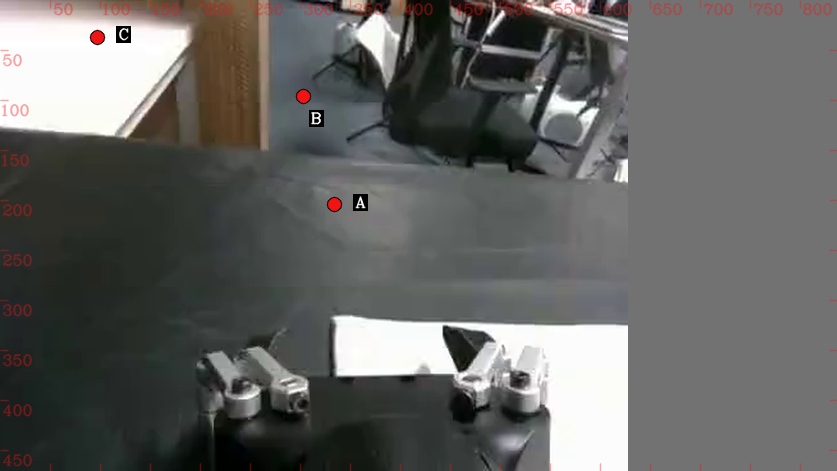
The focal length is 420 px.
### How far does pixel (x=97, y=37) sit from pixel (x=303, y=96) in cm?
228.1 cm

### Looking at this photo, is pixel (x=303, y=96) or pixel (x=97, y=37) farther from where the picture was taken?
pixel (x=303, y=96)

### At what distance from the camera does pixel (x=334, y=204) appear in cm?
34.9 cm

